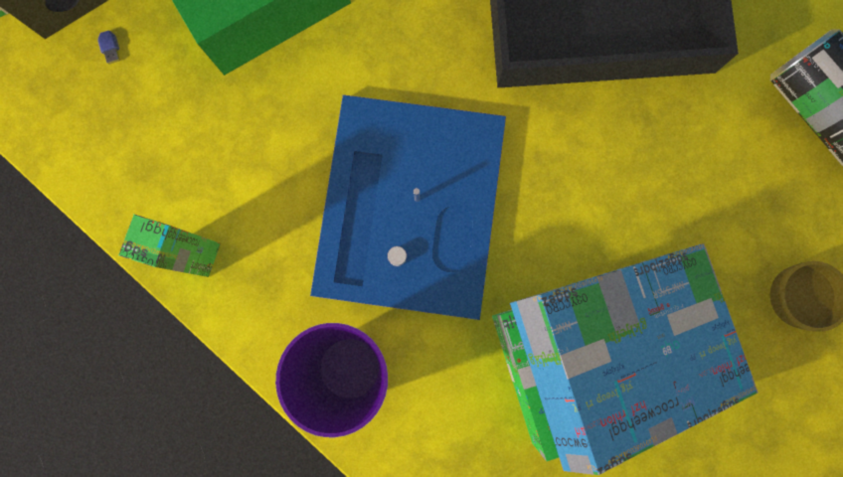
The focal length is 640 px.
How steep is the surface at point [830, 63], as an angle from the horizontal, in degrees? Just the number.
17
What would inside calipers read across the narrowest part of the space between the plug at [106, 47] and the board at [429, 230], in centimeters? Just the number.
22.4
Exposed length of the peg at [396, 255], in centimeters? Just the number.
1.2
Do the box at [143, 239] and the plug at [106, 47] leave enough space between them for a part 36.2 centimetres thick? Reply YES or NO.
NO
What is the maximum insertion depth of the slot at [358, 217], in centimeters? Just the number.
0.6
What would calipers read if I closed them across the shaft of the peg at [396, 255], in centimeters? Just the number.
1.7
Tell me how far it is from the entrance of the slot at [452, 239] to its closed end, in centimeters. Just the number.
0.3
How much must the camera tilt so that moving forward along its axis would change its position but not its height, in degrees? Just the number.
83
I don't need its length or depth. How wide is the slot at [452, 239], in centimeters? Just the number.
3.4
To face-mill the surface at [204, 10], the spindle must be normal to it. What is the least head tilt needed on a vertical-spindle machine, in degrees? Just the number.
0
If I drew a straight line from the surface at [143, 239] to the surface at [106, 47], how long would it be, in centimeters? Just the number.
25.0
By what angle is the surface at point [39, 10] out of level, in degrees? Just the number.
90
